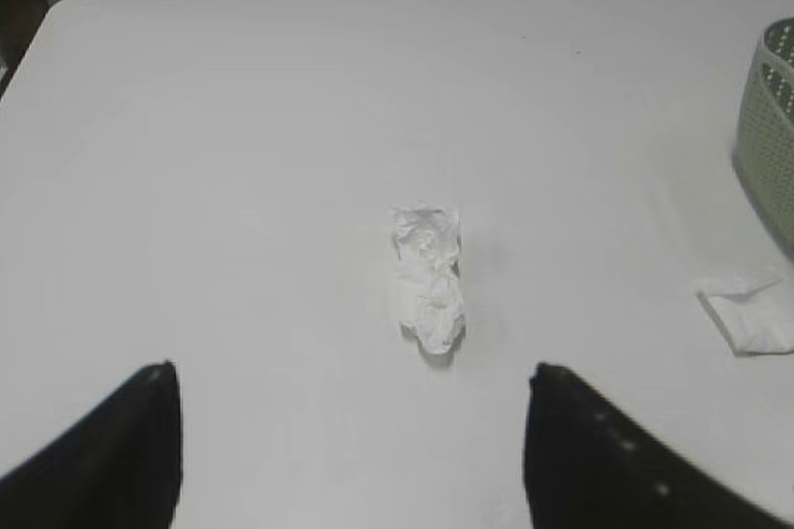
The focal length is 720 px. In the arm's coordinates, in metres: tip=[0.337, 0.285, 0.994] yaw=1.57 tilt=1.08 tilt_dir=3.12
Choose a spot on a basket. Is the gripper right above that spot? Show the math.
Basket: at (769, 135)
Spot straight below the gripper: below the image
Gap right in the image ≈ 0.261 m
Gap up in the image ≈ 0.279 m
Image right, in the arm's axes = (cos(yaw), sin(yaw)) = (cos(1.57), sin(1.57)) = (0.001, 1.000)
Image up, in the arm's axes = (-sin(yaw), cos(yaw)) = (-1.000, 0.001)
Move = gap right * image right + gap up * image up = 0.261 * (0.001, 1.000) + 0.279 * (-1.000, 0.001) = (-0.279, 0.261) m
Target = tip + move = (0.337, 0.285) + (-0.279, 0.261) = (0.058, 0.546) m
Length of the move = sqrt((-0.279)^2 + 0.261^2) = 0.382 m
Lined up (within 0.02 m)? 0.382 >= 0.02, so no
